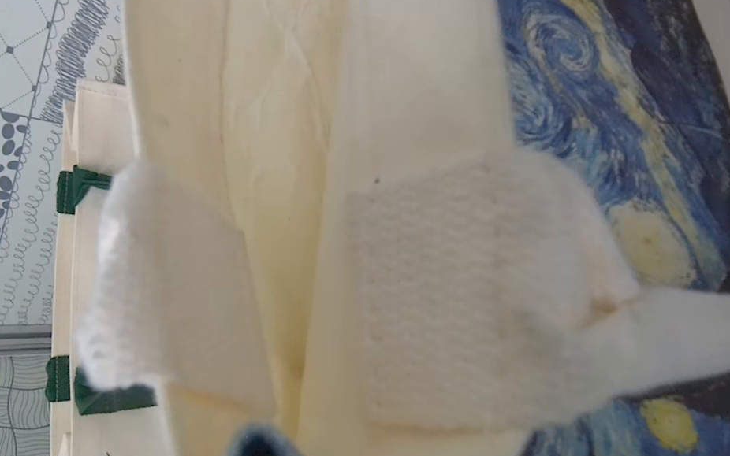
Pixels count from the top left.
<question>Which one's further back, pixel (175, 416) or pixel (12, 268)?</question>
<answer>pixel (12, 268)</answer>
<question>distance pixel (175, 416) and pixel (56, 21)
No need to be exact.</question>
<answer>48 centimetres</answer>
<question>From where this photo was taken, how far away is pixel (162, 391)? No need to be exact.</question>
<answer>9 centimetres</answer>
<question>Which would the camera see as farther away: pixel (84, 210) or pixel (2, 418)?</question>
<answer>pixel (2, 418)</answer>
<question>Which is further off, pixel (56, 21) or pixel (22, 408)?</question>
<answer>pixel (22, 408)</answer>
